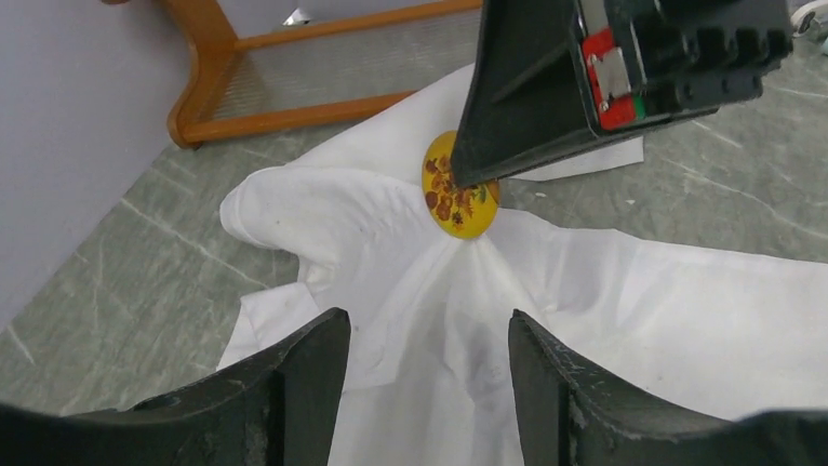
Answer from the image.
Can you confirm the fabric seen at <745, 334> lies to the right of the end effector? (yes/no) Yes
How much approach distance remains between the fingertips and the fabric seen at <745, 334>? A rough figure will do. Approx. 6cm
